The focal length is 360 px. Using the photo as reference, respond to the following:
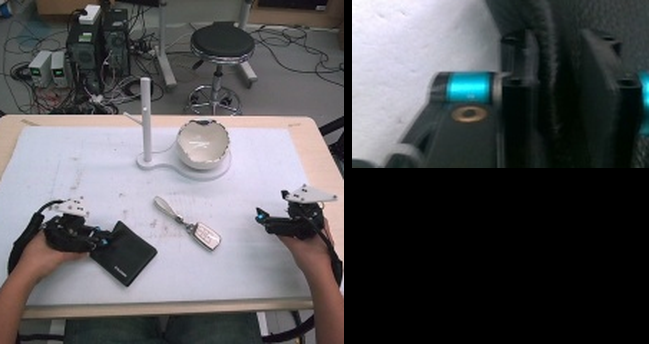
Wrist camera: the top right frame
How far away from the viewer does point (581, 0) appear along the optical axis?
0.413ft

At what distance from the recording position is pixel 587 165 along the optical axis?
9.4cm

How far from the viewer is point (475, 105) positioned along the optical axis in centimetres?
7.7

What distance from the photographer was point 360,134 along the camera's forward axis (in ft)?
0.360

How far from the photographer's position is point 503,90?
0.081m

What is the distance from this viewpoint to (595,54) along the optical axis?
3.56 inches

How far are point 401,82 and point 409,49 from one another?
0.012 m

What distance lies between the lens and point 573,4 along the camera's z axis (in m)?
0.123

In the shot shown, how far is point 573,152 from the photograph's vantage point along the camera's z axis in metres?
0.095

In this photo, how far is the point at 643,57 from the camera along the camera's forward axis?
12.0 cm

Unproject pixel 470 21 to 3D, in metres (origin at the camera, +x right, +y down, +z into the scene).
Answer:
(-0.011, -0.023, 0.130)

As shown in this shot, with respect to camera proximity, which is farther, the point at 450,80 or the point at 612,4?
the point at 612,4

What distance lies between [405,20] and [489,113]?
0.067m

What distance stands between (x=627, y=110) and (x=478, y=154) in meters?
0.036

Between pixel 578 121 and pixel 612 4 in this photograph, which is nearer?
pixel 578 121

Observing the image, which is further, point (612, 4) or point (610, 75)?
point (612, 4)

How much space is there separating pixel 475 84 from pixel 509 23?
0.029m

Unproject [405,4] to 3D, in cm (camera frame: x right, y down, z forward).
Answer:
(-3.4, -2.9, 12.8)

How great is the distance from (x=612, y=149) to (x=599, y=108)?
0.010m

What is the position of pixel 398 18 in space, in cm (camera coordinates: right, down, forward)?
(-3.6, -2.3, 12.6)
